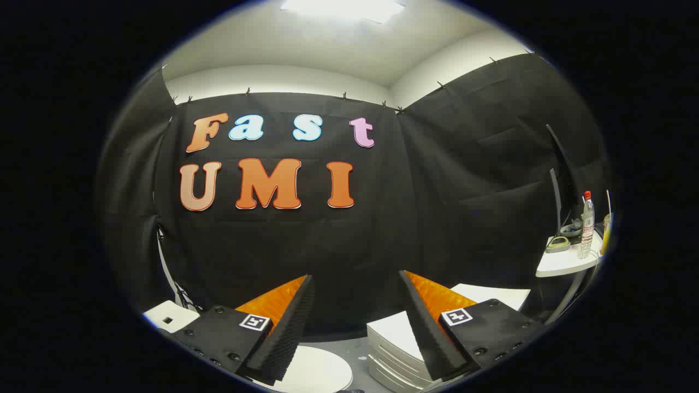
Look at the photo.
What's the extra depth of the surface at x=389, y=72 beyond the surface at x=378, y=231?
1: 77.5 centimetres 2: 38.0 centimetres
1: 77.5 centimetres
What's the extra depth of the surface at x=425, y=96 beyond the surface at x=344, y=249?
1: 18.0 centimetres 2: 64.6 centimetres 3: 34.1 centimetres
1: 18.0 centimetres
What's the extra depth of the surface at x=283, y=141 beyond the surface at x=229, y=193?
1: 8.8 centimetres 2: 18.6 centimetres 3: 39.5 centimetres
2: 18.6 centimetres
Distance between the surface at x=425, y=96 and the surface at x=229, y=193 please
1: 311.4 centimetres 2: 181.9 centimetres 3: 62.1 centimetres 4: 106.3 centimetres
2: 181.9 centimetres
Find the depth of the surface at x=242, y=225.
1: 90.6 centimetres 2: 130.5 centimetres
1: 90.6 centimetres
How far is it from the surface at x=378, y=231 over to the surface at x=389, y=72?
1: 63.3 centimetres 2: 267.2 centimetres 3: 130.1 centimetres
2: 267.2 centimetres
